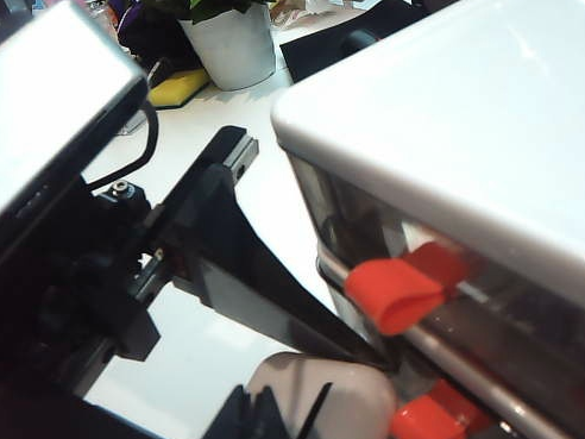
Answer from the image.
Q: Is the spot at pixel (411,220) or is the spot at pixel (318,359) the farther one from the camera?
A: the spot at pixel (318,359)
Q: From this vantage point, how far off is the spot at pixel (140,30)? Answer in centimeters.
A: around 103.5 cm
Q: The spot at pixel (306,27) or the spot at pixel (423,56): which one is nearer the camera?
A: the spot at pixel (423,56)
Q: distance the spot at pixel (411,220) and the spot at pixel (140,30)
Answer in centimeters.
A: around 104.2 cm
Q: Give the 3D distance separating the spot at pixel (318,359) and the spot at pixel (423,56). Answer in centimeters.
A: around 9.5 cm
